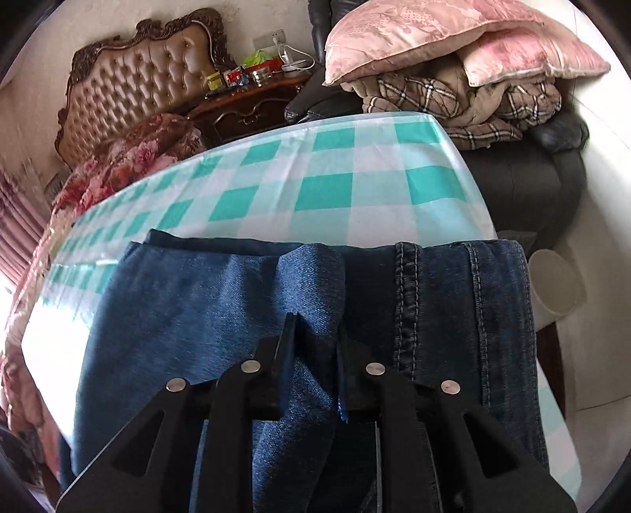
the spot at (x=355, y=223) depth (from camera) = 0.212 meters
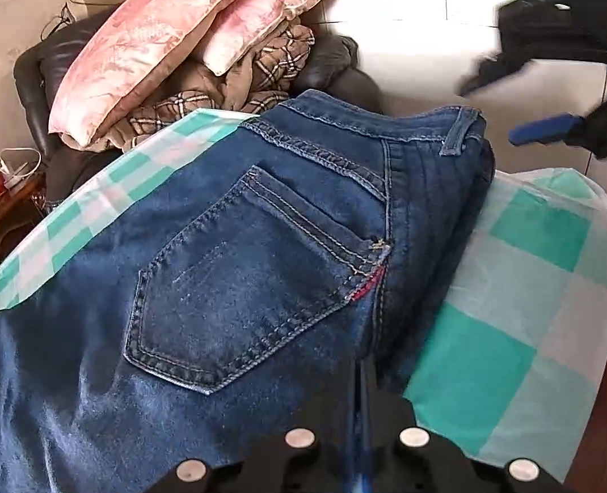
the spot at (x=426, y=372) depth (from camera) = 0.132 meters
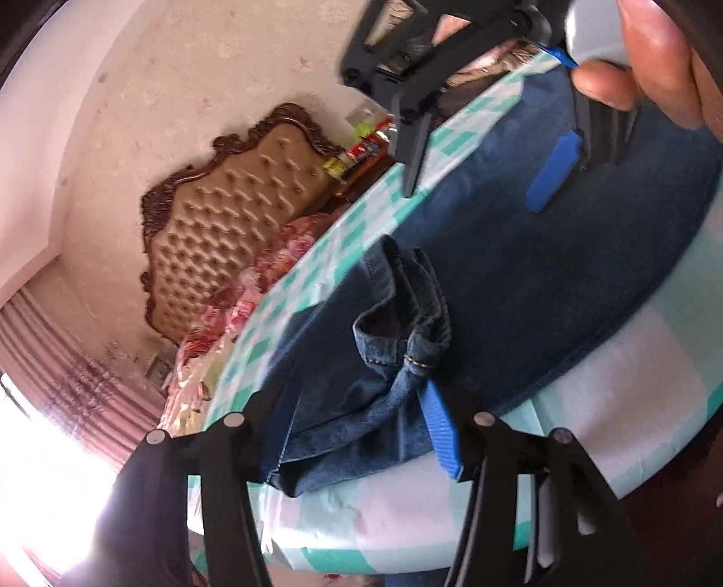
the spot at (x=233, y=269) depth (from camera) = 1.726 meters
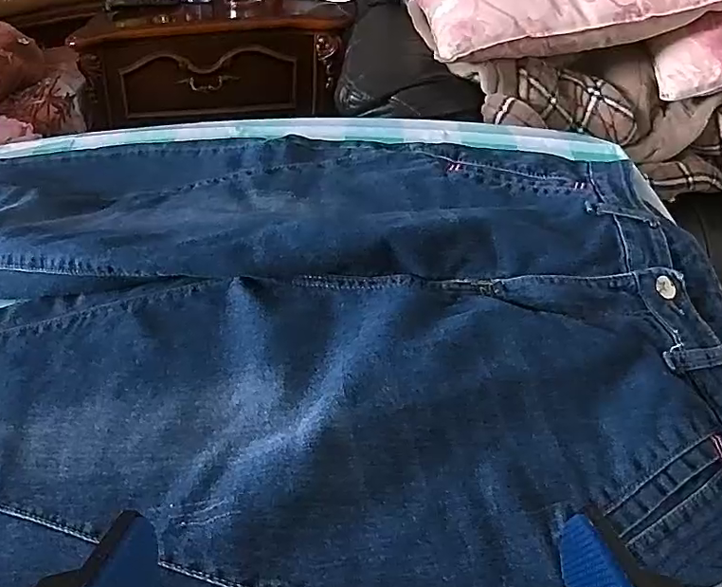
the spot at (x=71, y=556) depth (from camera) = 0.226 meters
